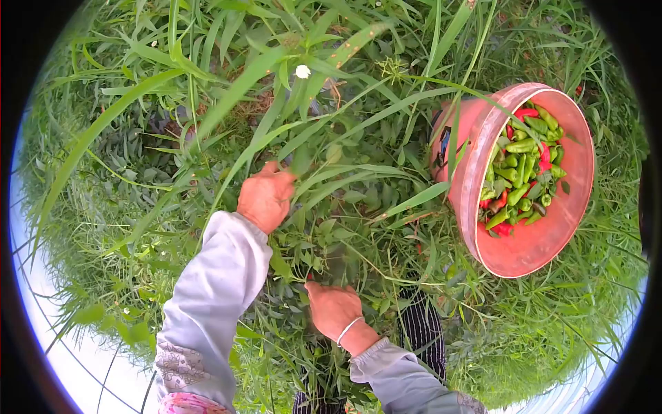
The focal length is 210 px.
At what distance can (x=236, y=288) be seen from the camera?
9.40 inches

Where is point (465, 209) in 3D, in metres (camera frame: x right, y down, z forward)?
(0.174, 0.002, 0.240)

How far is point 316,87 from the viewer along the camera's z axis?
15.1 cm

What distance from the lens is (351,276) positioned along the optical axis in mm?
411

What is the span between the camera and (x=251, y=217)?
0.26m

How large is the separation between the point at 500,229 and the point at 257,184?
45.2 centimetres

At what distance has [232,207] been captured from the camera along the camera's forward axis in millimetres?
306

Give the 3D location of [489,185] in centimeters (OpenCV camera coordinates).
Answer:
(28.5, -4.1, 30.7)

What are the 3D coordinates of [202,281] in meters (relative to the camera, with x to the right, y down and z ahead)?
(-0.164, 0.092, 0.214)

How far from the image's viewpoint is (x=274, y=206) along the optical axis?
0.27 meters

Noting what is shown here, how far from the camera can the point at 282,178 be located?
27.8cm

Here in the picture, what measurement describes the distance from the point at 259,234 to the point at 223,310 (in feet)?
0.37

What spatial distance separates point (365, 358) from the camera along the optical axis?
0.24m

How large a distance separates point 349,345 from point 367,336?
0.03m

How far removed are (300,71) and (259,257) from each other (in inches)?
8.41

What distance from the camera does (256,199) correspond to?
26.6cm

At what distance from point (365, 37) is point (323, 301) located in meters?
0.33
